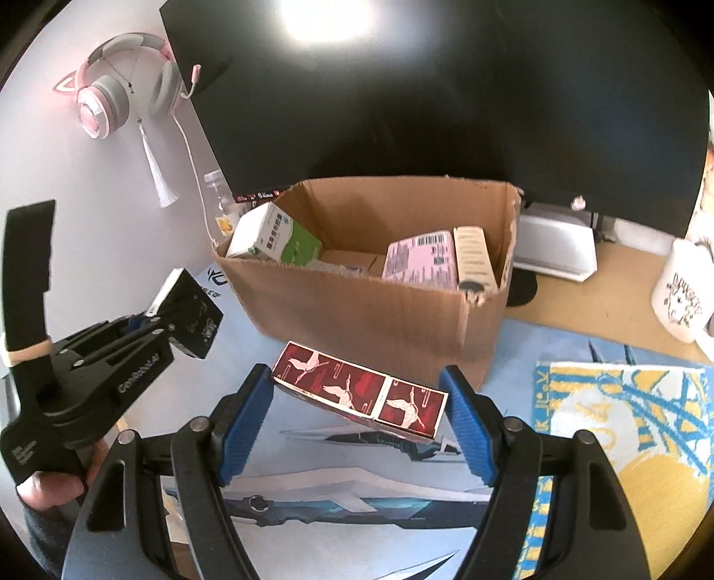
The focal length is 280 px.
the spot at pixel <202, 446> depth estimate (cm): 6
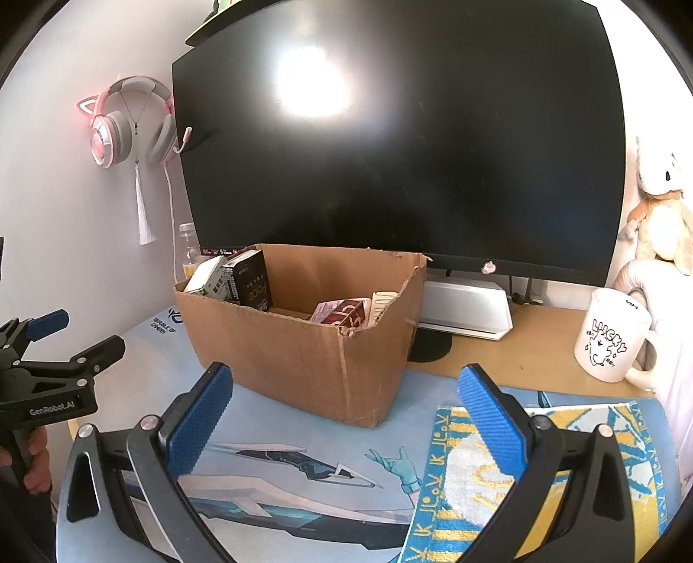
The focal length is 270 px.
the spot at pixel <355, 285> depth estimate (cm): 32
